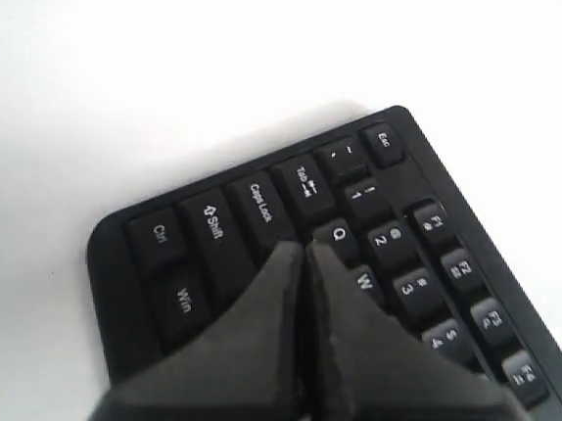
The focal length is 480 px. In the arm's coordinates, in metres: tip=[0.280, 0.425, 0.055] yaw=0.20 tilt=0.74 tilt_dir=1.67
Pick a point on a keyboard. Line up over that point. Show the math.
Keyboard: at (363, 188)
Where the gripper would land: (279, 321)
Offset right in the picture ~ 0.029 m
Offset up in the picture ~ 0.048 m
Picture right, in the arm's axes = (cos(yaw), sin(yaw)) = (cos(0.20), sin(0.20)) = (0.980, 0.199)
Picture up, in the arm's axes = (-sin(yaw), cos(yaw)) = (-0.199, 0.980)
Move = offset right * picture right + offset up * picture up = 0.029 * (0.980, 0.199) + 0.048 * (-0.199, 0.980) = (0.019, 0.053) m
Target = tip + move = (0.280, 0.425) + (0.019, 0.053) = (0.299, 0.478) m
Distance to move = sqrt(0.019**2 + 0.053**2) = 0.056 m
Lined up already (within 0.02 m)? 0.056 >= 0.02, so no
